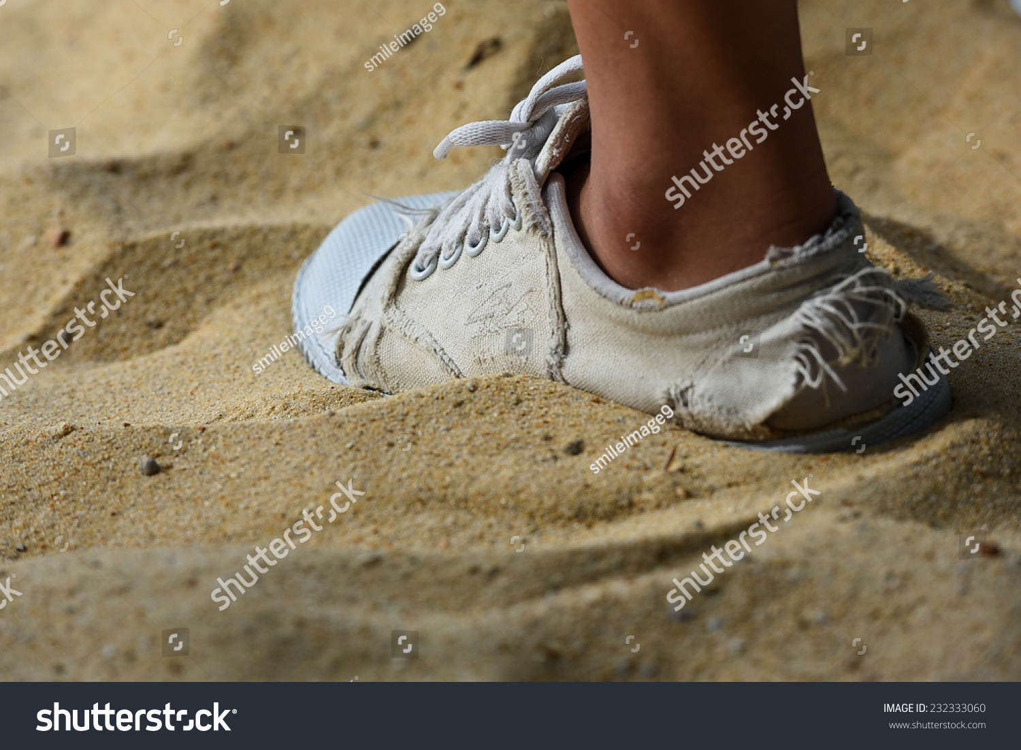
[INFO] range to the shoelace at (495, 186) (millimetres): 551
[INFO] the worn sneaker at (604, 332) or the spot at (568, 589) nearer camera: spot at (568, 589)
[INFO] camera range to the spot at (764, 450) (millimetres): 489
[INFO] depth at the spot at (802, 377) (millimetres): 472
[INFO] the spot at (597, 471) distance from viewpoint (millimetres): 484
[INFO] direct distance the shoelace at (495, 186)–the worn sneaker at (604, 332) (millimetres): 86
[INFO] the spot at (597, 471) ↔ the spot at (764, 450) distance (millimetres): 61
